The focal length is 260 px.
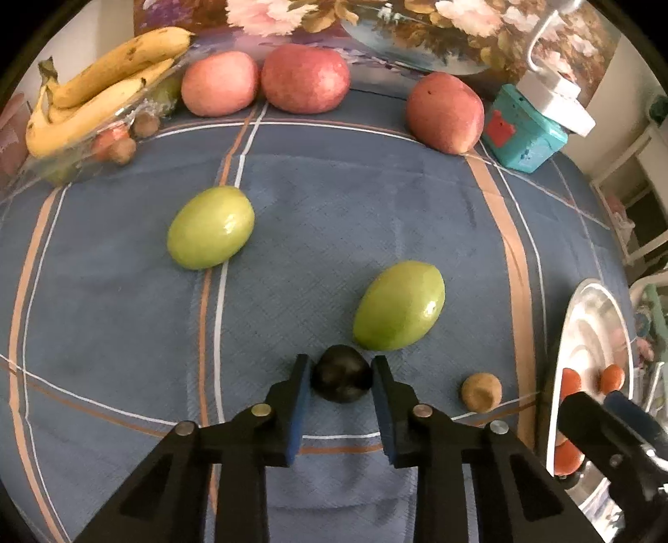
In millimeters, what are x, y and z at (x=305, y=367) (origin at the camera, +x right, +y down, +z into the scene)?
(-14, 32, 108)

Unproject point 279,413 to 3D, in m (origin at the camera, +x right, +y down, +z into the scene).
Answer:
(-0.020, 0.041, 0.079)

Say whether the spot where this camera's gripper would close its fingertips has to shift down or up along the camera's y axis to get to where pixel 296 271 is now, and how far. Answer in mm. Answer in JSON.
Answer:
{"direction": "up", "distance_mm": 47}

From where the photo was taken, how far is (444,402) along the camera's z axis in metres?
0.133

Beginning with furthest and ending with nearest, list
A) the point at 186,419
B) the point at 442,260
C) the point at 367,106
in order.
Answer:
the point at 367,106 > the point at 442,260 > the point at 186,419

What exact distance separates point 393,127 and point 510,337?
0.204 metres

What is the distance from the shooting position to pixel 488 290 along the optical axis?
158mm

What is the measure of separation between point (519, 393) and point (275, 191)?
219mm

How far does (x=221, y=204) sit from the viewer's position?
11.3cm

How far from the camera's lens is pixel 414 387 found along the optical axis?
0.133m

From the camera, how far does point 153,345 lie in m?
0.114

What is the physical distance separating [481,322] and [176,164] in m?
0.246

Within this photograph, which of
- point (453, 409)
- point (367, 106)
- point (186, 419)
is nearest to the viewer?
point (186, 419)

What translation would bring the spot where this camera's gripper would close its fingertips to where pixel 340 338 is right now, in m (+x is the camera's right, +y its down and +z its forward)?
(0.002, -0.011, 0.004)

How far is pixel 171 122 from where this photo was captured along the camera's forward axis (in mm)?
164

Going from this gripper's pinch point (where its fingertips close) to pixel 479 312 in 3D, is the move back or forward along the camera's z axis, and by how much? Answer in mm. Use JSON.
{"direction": "forward", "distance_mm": 22}

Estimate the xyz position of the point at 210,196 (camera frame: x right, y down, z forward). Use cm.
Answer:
(-6.4, -4.9, 11.3)

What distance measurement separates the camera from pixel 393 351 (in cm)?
13.7

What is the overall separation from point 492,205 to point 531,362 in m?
0.133

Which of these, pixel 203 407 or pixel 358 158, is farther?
pixel 358 158

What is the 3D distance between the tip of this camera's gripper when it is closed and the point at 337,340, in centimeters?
1.0

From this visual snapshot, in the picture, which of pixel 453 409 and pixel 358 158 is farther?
pixel 358 158

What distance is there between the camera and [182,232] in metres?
0.108

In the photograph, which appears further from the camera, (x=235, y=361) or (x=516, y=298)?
(x=516, y=298)

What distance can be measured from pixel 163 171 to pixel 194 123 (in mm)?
62

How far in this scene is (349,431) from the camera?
0.121 metres

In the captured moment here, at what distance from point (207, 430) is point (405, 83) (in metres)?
0.332
